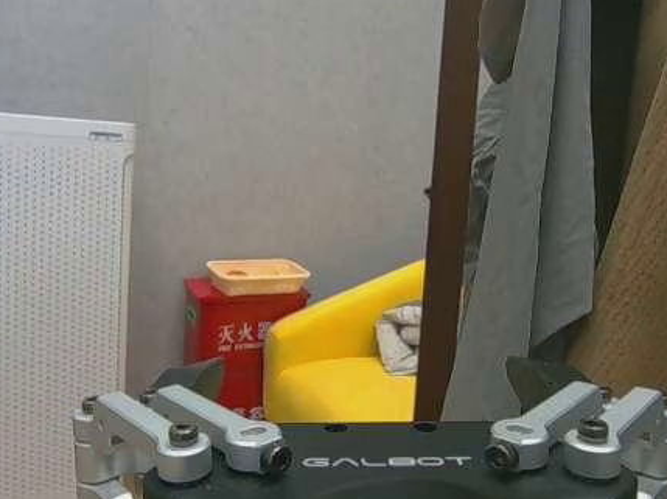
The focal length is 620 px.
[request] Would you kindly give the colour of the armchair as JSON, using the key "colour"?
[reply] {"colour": "yellow"}
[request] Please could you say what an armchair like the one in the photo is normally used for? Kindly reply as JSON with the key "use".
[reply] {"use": "sitting on"}
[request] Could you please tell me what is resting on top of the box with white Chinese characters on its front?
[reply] A shallow plastic tray
[request] Looking at this photo, would you say the spot at x=213, y=41 is nearer to the camera than the spot at x=25, y=338? (Y/N)
[reply] N
[request] Tell me the distance between the spot at x=433, y=387 and the spot at x=296, y=373. Use a full sentence.
[reply] The estimated distance from the spot at x=296, y=373 to the spot at x=433, y=387 is 1.10 metres.
[request] Compute the norm of the vector from the yellow chair at x=341, y=369 to the spot at x=247, y=50. Use a full sentence.
[reply] The 3D distance between the yellow chair at x=341, y=369 and the spot at x=247, y=50 comes to 1.01 metres.
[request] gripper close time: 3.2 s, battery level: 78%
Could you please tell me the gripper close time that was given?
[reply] 3.2 s
